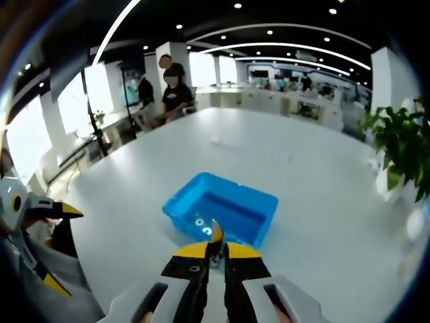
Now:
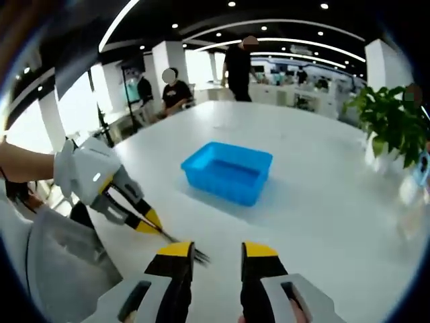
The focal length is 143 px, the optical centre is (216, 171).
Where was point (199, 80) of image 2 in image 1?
[202, 83]
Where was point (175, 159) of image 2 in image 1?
[164, 186]
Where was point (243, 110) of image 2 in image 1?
[245, 121]
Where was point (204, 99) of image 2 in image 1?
[206, 104]
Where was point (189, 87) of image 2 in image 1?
[191, 90]
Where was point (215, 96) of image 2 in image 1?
[217, 100]
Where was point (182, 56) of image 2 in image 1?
[186, 58]
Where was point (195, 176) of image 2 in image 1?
[181, 224]
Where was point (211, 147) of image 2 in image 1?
[202, 178]
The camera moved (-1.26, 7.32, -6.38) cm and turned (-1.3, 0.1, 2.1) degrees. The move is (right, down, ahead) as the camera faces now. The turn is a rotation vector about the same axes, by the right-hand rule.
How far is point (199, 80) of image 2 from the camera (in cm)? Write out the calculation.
In image 1: (202, 83)
Lens distortion: too large to triangulate
Depth ≈ 419.3 cm
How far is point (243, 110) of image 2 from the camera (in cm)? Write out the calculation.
In image 1: (245, 121)
Lens distortion: too large to triangulate
Depth ≈ 78.1 cm
